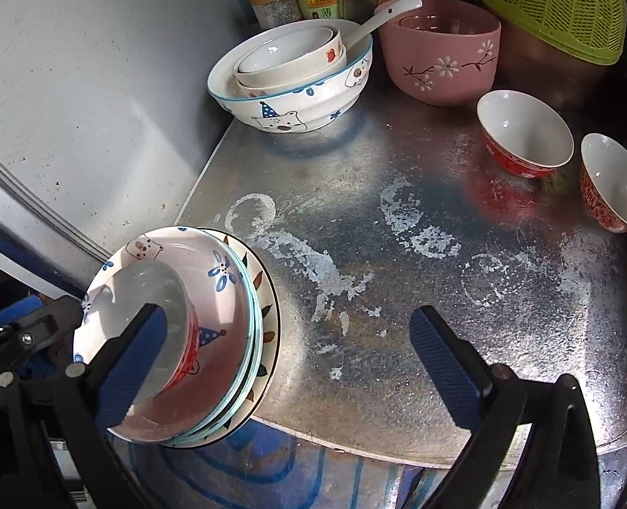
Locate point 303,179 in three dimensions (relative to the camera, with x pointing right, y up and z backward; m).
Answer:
(-0.010, 0.077, -0.292)

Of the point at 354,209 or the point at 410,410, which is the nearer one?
the point at 410,410

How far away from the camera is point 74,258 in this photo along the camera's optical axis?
23.7 centimetres

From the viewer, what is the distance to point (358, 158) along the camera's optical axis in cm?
28.7

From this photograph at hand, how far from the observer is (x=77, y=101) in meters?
0.195

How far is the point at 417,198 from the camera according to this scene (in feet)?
0.822

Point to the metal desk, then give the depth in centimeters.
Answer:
(453, 288), 20.9 centimeters

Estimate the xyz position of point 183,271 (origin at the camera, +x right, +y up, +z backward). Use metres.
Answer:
(-0.114, -0.017, -0.238)

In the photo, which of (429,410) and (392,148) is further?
(392,148)

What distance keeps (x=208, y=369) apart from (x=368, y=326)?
0.123 meters

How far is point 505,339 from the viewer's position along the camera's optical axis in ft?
0.591

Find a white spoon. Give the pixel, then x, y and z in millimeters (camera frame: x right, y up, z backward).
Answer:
[383, 17], at (79, 236, -216)

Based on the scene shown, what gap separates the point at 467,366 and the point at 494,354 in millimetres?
144

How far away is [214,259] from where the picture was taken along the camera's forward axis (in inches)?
8.96

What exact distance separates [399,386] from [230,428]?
120 mm

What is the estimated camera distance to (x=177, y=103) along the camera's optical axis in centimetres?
32.7

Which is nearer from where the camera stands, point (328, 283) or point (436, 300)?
point (436, 300)

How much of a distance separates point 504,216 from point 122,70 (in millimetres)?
434

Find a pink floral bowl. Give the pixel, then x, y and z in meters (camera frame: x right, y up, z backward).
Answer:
[445,57], at (0.137, 0.188, -0.216)

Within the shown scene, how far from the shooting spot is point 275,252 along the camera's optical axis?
0.262m

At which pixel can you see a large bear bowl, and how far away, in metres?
[288, 104], 0.235 metres
